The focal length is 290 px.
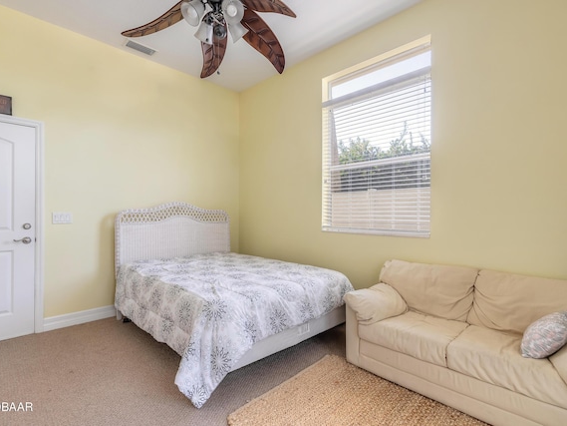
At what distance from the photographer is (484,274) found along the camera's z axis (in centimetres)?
227

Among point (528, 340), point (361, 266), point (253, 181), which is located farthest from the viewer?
point (253, 181)

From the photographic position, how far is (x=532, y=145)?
7.11ft

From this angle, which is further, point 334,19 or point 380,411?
point 334,19

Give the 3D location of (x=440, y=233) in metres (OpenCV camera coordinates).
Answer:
(1.35, 0.18, 2.59)

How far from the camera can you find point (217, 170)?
172 inches

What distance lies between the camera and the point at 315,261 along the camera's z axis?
352 centimetres

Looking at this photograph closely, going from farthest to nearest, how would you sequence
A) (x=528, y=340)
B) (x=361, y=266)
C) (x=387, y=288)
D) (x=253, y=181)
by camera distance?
(x=253, y=181) → (x=361, y=266) → (x=387, y=288) → (x=528, y=340)

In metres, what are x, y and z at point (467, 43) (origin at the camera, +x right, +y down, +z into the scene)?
(1.49, -1.38, 2.44)

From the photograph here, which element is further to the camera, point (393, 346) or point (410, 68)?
point (410, 68)

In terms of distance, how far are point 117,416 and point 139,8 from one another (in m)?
3.27

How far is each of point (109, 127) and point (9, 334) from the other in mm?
2319

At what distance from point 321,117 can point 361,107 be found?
0.49 metres

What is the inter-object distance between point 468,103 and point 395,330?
6.20 feet

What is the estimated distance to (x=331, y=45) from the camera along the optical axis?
331cm

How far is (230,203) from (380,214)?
2.38 m

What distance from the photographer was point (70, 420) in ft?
5.39

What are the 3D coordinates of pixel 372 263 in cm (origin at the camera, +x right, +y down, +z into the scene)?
(89, 52, 301)

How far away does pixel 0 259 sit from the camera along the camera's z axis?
105 inches

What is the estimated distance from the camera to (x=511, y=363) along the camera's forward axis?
5.33ft

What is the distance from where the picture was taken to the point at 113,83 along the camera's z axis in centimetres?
334

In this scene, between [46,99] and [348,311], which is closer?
[348,311]

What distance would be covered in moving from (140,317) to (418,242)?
8.65ft
